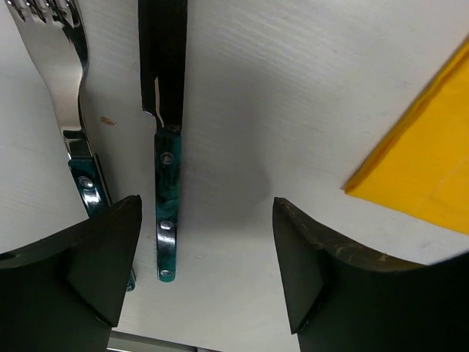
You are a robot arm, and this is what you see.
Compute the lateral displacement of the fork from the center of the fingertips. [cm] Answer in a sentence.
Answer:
The TCP must translate sideways to align with the fork, by 5.6 centimetres to the left.
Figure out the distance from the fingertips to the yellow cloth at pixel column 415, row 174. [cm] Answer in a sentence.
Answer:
The gap between the jaw tips and the yellow cloth is about 10.6 centimetres.
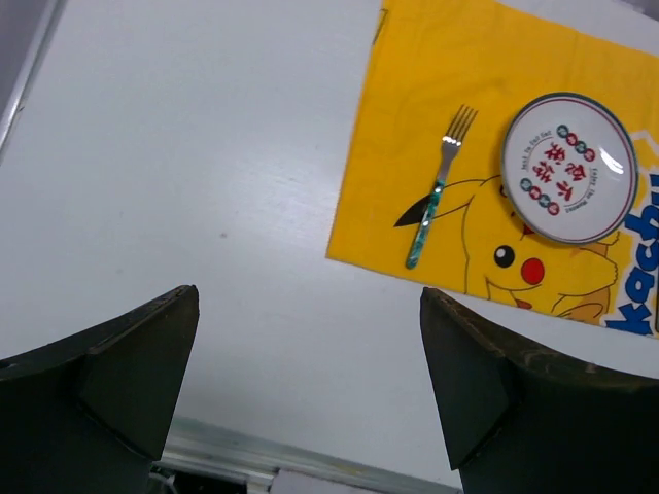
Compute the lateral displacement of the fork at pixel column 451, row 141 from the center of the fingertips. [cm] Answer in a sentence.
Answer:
The TCP must translate sideways to align with the fork, by 16.8 centimetres to the right.
